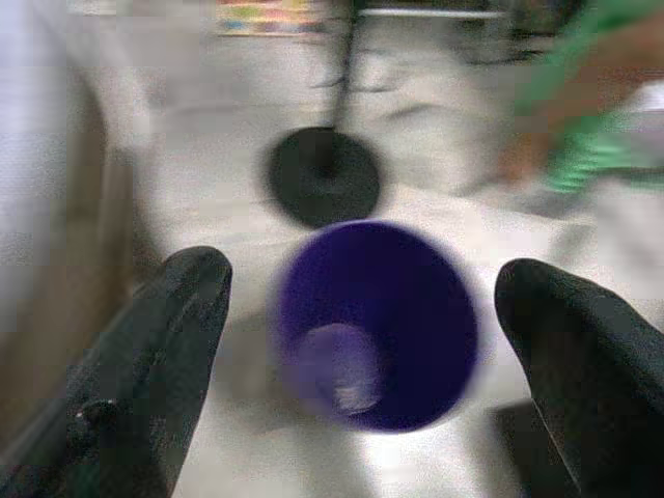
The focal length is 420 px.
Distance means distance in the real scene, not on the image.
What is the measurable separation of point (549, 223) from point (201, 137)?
837 mm

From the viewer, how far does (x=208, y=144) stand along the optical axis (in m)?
0.928

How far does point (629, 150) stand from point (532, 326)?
3.603 feet

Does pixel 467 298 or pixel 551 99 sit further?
pixel 551 99

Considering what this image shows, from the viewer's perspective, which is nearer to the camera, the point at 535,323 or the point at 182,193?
the point at 535,323

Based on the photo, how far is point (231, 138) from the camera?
0.947 m

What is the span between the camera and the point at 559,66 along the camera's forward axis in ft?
3.386

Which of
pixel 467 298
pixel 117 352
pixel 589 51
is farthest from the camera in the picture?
pixel 589 51

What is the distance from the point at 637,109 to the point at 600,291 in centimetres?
103.0

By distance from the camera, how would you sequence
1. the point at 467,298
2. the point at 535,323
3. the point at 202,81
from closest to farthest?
the point at 535,323
the point at 467,298
the point at 202,81

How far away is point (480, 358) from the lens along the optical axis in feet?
1.715

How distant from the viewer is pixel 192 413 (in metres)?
0.081

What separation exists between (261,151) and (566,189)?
757mm

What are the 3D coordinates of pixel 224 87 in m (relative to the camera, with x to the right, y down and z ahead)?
(-0.264, -0.386, 1.009)

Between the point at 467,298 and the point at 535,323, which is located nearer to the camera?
the point at 535,323

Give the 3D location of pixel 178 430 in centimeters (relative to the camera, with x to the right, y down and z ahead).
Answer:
(-2.7, 3.2, 7.4)

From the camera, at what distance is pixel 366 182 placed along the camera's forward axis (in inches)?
36.96

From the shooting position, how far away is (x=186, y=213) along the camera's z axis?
854mm

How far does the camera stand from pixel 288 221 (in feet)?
2.907

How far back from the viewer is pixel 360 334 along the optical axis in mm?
809

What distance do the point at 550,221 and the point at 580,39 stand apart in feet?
1.398

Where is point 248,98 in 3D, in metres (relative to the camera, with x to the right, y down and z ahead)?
(-0.207, -0.361, 1.009)

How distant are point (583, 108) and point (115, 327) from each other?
1024 millimetres
